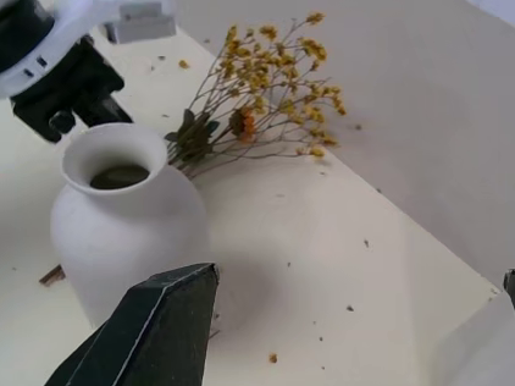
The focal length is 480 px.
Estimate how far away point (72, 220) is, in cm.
21.8
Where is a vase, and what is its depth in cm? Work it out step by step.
Pixel: (127, 216)
Opposite edges: (57, 248), (183, 174)
Apparent span = √((183 - 57)² + (248 - 174)²) = 146 px
Physical span ≈ 6.8 cm
Distance from the camera = focal length × physical span / apparent span = 480 × 6.8 / 146 = 22.4 cm
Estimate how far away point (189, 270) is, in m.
0.097
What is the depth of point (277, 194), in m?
0.399
